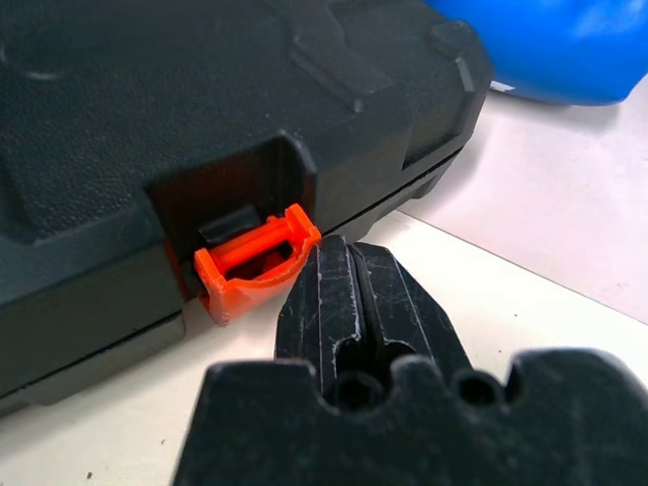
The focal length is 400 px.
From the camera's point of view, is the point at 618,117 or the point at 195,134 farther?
the point at 618,117

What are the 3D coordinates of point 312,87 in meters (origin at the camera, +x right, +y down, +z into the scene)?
(-0.002, -0.043, 0.112)

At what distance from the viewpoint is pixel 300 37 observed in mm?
125

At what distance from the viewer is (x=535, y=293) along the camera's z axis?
16.3cm

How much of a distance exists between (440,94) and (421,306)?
0.082 metres

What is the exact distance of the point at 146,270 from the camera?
8.6cm

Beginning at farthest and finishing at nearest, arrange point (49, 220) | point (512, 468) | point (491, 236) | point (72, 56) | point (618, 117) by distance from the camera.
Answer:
1. point (618, 117)
2. point (491, 236)
3. point (72, 56)
4. point (49, 220)
5. point (512, 468)

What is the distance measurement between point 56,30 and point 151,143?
4.9cm

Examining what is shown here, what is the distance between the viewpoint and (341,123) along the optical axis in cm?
10.7

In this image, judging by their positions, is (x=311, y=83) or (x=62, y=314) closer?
(x=62, y=314)

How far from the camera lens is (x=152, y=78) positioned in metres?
0.101

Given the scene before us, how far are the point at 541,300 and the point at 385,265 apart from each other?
0.314ft

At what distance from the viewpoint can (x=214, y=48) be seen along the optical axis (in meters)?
0.114

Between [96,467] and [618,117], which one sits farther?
[618,117]

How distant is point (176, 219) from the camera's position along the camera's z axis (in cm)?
9.5

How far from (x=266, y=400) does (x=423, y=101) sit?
104 mm

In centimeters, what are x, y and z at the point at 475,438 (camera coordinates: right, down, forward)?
(1.9, 2.4, 4.8)

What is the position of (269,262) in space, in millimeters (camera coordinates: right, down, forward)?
(-14, 6, 113)

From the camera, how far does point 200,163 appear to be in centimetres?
9.0

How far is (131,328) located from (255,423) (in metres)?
0.061

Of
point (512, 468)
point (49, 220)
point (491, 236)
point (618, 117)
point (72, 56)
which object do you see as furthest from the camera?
point (618, 117)

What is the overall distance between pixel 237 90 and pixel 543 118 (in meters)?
0.202

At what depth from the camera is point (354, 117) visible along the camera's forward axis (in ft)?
0.358
